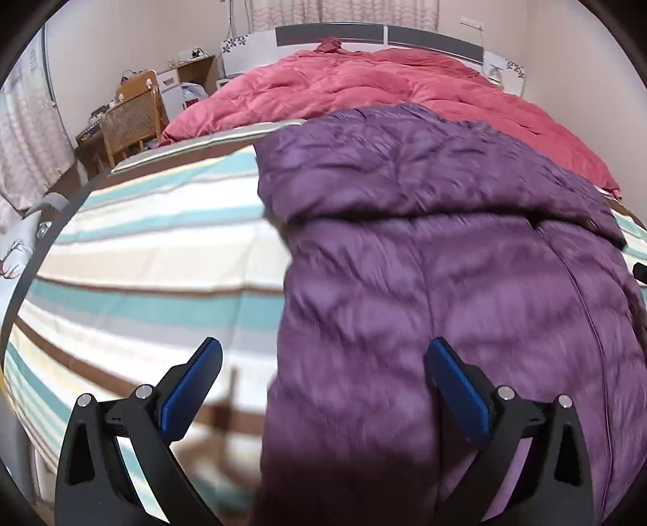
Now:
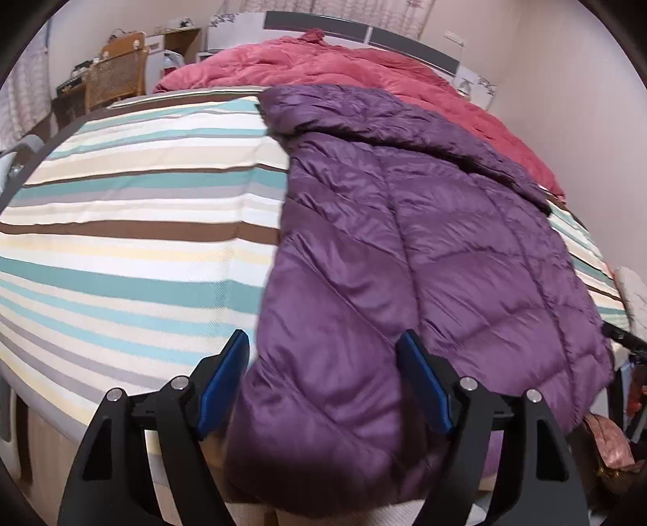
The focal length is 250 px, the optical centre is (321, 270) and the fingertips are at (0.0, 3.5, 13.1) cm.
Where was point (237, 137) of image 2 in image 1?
[229, 224]
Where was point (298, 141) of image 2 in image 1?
[298, 240]
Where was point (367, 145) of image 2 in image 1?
[402, 221]
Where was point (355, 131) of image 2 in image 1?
[382, 209]
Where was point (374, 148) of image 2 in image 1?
[412, 226]
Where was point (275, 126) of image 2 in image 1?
[269, 209]
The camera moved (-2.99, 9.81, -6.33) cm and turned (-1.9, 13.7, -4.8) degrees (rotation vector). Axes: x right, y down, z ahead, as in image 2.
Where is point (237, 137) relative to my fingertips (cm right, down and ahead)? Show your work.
Same point in image 1: (229, 224)
Lens distortion: too large to triangulate
Depth ≈ 24.6 cm
Right of the camera ≈ -9.6 cm
Down from the camera ≈ -15.3 cm
From the fingertips = (right, down, depth) - fingertips = (-9.6, -15.3, 24.6) - (0.0, 3.5, 13.1) = (-9.6, -18.8, 11.5) cm
Between the fingers? no
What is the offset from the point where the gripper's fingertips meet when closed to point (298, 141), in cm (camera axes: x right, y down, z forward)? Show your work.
Same point in image 1: (298, 240)
Lens distortion: too large to triangulate
Depth ≈ 22.5 cm
Right of the camera ≈ -2.3 cm
Down from the camera ≈ -12.8 cm
From the fingertips = (right, down, depth) - fingertips = (-2.3, -12.8, 22.5) - (0.0, 3.5, 13.1) = (-2.3, -16.3, 9.4) cm
Between the fingers? no
